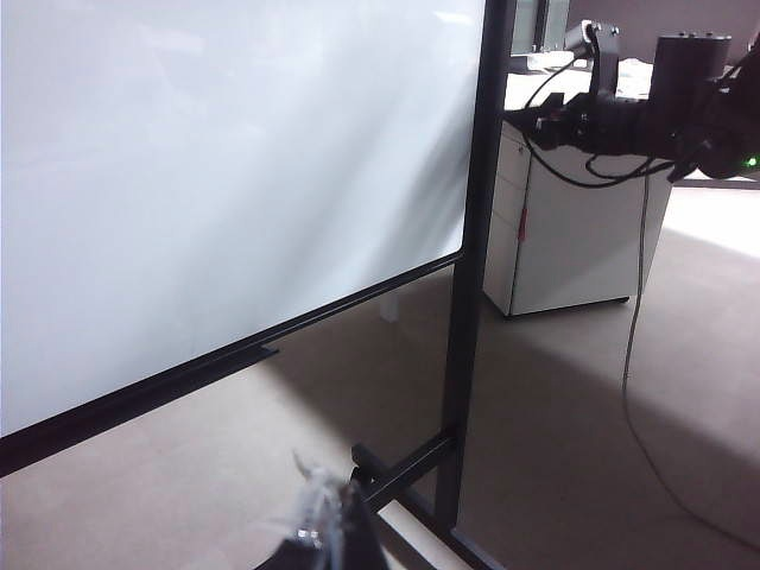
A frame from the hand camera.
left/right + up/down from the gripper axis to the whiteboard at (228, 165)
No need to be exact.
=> 13cm left; 5cm down.
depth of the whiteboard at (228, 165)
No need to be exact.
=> 45cm.
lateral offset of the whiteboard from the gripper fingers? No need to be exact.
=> 13cm left.
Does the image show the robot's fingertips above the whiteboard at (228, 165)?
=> No.
